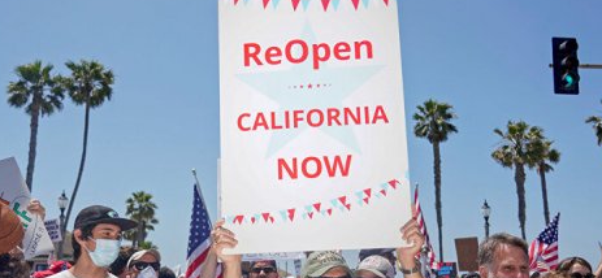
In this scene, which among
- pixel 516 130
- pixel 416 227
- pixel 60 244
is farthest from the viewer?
pixel 516 130

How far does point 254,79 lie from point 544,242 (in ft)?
35.8

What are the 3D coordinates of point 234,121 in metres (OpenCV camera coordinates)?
(-0.39, -0.10, 3.67)

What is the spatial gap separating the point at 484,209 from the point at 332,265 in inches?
1162

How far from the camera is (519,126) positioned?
48.4m

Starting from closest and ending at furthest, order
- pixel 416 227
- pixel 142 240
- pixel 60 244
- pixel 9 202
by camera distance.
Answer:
pixel 416 227
pixel 9 202
pixel 60 244
pixel 142 240

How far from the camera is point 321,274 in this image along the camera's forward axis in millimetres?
3743

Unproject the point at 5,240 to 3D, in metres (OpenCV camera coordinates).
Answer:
(-1.56, 0.54, 3.26)

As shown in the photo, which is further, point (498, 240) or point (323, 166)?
point (498, 240)

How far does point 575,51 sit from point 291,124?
1181 centimetres

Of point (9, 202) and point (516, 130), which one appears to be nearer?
point (9, 202)

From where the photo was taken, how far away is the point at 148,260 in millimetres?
6020

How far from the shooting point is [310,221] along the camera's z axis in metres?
3.54

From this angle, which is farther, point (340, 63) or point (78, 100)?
point (78, 100)

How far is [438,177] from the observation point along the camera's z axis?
46.5 metres

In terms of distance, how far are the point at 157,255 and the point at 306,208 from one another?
10.5 ft

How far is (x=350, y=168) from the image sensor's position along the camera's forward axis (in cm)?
359

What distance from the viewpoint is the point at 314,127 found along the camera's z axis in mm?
3683

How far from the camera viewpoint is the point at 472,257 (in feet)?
62.2

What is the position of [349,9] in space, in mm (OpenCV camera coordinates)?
(291, -782, 3803)

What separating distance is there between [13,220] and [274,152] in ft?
4.83

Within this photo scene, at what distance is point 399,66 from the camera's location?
12.1 ft

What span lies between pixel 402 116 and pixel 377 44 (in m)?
0.46
